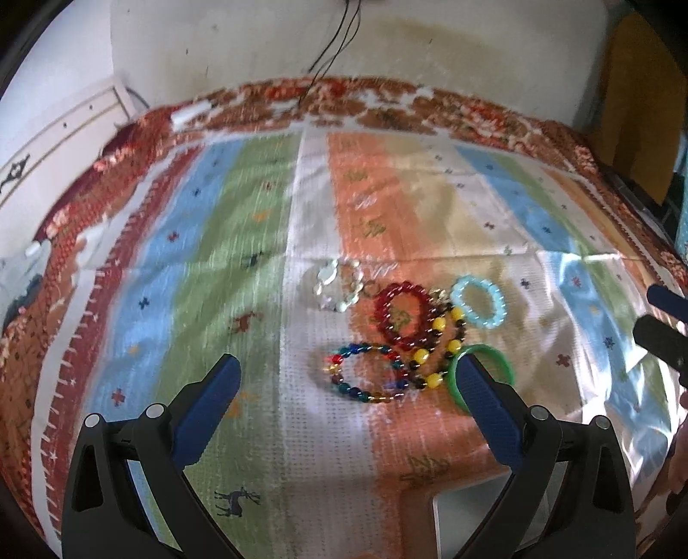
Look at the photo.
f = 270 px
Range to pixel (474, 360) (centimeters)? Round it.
10 cm
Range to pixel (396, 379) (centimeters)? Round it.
21 cm
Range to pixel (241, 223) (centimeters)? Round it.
32 cm
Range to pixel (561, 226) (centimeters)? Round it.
39 cm
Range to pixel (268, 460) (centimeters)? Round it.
15 cm
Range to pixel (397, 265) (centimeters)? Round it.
30 cm
